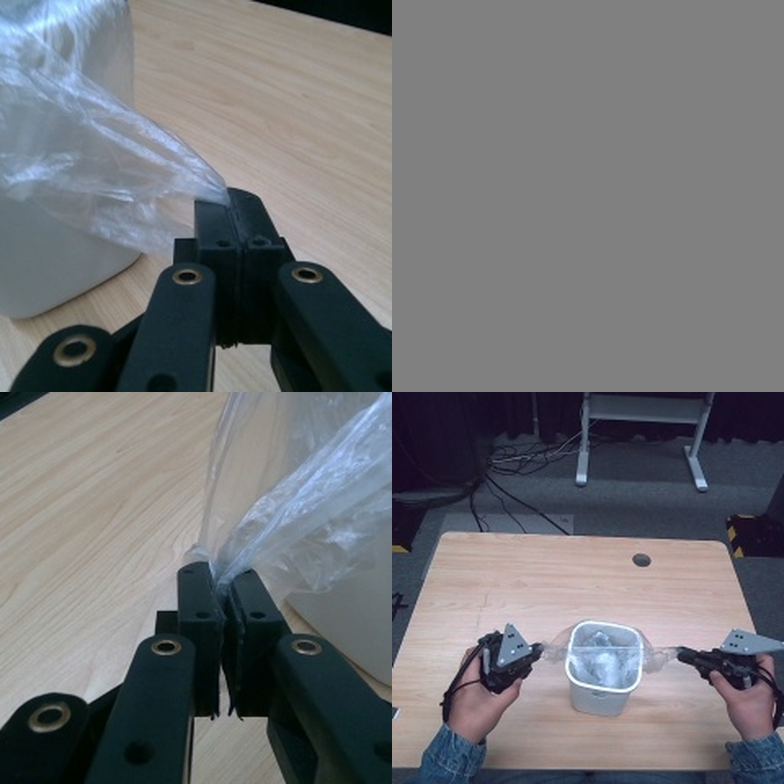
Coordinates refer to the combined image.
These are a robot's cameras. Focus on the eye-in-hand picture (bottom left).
How far is the bag at (298, 499) from me, looking through this camera? Answer in a sentence.
=> The bag at (298, 499) lies at roughly 10.4 centimeters from the camera.
Assess if the point at (53, 641) is at a larger distance from the camera than the point at (236, 624). Return a boolean.
=> true
Is the camera more than 13 centimeters away from the point at (172, 600)? Return a boolean.
=> true
Which one is closer up, the point at (17, 632) or the point at (134, 428)? Answer in a sentence.
=> Out of the point at (17, 632) and the point at (134, 428), closest to the camera is the point at (17, 632).
Compare the depth of the point at (80, 634) and the point at (342, 472). Which is farther? Answer in a sentence.
=> Of the point at (80, 634) and the point at (342, 472), the more remote from the camera is the point at (80, 634).
How far is it from the point at (134, 428) over to the bag at (298, 499)? Answer in a sentence.
=> The vector from the point at (134, 428) to the bag at (298, 499) has a length of 31.4 centimeters.
Estimate, in the real 3D scene, the distance from the point at (17, 632) to the point at (53, 641). Answer in a sentence.
=> The vector from the point at (17, 632) to the point at (53, 641) has a length of 3.0 centimeters.
